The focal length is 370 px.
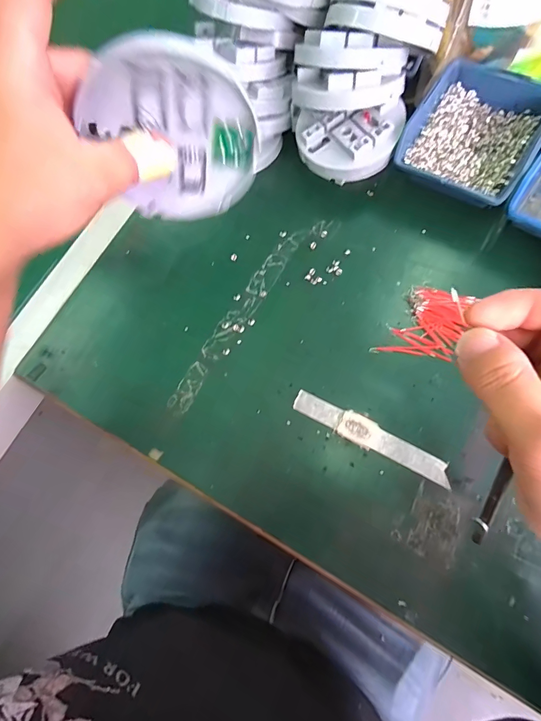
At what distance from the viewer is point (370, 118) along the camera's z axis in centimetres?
35.3

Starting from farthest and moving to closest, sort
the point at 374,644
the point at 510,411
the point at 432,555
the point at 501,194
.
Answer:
the point at 374,644 > the point at 501,194 > the point at 432,555 > the point at 510,411

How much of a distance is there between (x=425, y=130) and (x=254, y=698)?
51.8 cm

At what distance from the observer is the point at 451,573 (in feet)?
0.923

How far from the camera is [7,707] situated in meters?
0.188

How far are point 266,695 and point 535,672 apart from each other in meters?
0.190

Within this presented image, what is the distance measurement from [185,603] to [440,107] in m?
0.583

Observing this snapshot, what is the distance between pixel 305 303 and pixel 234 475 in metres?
0.176

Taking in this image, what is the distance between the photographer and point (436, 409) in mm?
317

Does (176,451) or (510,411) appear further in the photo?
(176,451)

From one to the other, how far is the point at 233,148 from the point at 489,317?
186 mm

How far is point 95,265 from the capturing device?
1.321 ft

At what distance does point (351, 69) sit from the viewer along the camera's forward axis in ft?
1.074

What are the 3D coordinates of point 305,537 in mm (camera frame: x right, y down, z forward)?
(28, 145, 301)

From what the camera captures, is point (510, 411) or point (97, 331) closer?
point (510, 411)

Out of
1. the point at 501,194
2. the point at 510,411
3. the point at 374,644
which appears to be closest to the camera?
the point at 510,411

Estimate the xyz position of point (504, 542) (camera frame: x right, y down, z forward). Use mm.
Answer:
(180, 140, 283)

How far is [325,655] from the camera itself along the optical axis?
1.235ft

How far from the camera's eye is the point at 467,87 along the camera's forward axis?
1.202ft

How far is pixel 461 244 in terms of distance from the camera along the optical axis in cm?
36.4

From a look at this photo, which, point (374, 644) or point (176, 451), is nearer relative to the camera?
point (176, 451)

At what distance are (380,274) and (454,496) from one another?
0.691 feet

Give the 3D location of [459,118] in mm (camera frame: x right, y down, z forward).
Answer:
(189, -242, 369)
